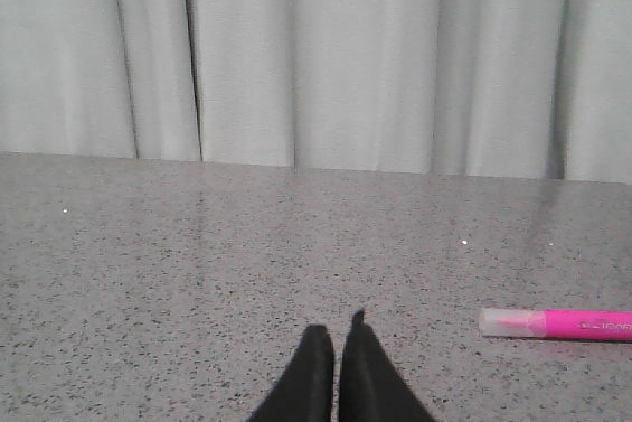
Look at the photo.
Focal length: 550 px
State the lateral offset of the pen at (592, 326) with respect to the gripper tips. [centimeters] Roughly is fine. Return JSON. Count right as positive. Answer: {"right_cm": 14}
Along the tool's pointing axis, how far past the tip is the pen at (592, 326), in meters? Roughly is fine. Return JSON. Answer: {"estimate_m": 0.17}
